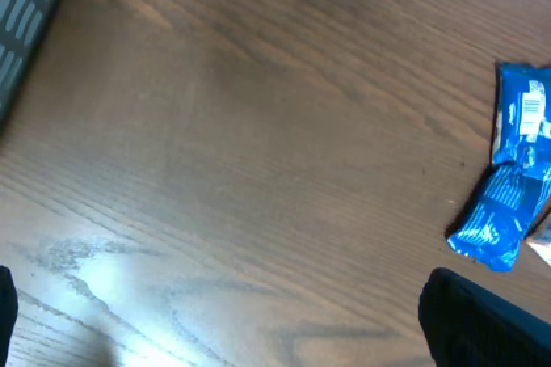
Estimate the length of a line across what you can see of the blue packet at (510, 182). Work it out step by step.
Physical size ≈ 18.7 cm
Edge pixels: (486, 264), (544, 68)
Size in pixels = sqrt((544 - 486)^2 + (264 - 68)^2) = 204 px
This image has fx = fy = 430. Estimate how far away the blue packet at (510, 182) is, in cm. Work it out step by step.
Depth = focal length * physical size / size in pixels = 430 * 18.7 / 204 = 39.4 cm
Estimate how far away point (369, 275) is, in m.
0.38
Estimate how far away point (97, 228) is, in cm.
35.9
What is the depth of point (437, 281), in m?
0.09
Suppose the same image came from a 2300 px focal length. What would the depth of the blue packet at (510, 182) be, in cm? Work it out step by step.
Depth = focal length * physical size / size in pixels = 2300 * 18.7 / 204 = 210.8 cm
